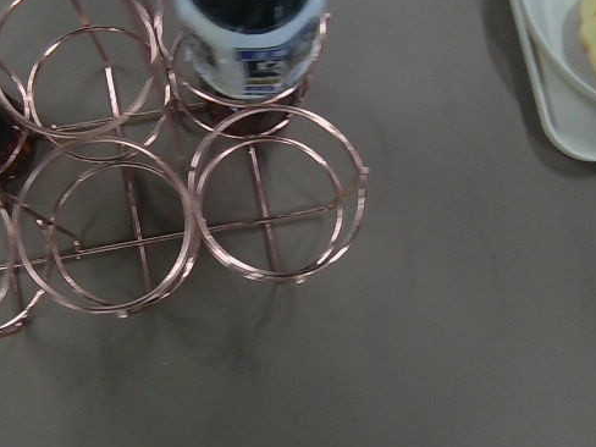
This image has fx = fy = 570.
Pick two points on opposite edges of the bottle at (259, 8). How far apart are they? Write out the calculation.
True span ≈ 6.7 cm
Edges: (176, 8), (324, 8)
Span in the image = 324 - 176 = 148 px
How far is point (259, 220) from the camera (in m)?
0.373
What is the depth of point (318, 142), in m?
0.382
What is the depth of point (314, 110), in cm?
38.4
